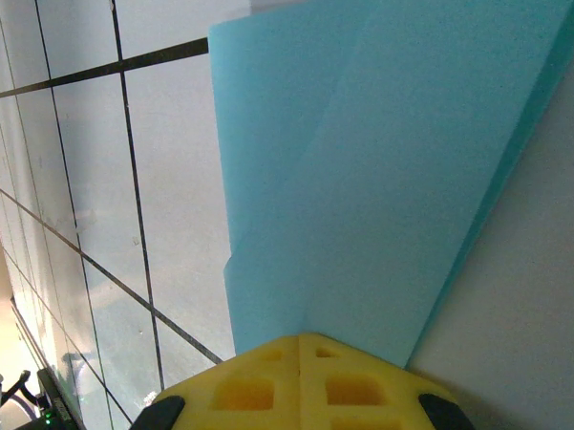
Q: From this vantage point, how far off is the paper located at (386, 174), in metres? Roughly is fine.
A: 0.07 metres.
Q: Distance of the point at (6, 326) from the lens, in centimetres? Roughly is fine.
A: 62 centimetres.
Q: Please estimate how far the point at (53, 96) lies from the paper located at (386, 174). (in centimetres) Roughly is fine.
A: 21 centimetres.
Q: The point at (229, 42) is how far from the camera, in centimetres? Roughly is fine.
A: 9 centimetres.
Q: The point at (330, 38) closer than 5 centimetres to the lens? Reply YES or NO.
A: NO.
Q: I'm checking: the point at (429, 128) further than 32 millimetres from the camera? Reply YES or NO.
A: YES.
